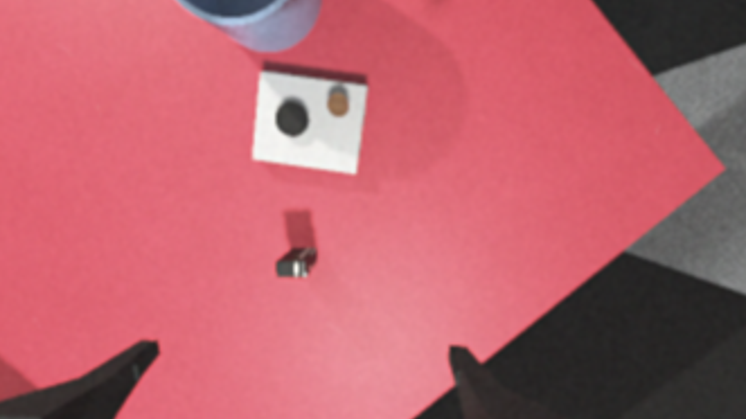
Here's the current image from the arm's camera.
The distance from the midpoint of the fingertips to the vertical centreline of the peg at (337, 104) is 4.7 in.
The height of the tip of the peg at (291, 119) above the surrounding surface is 0.3 in.
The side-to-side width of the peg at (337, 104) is 0.7 in.
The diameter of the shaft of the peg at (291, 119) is 1.1 in.
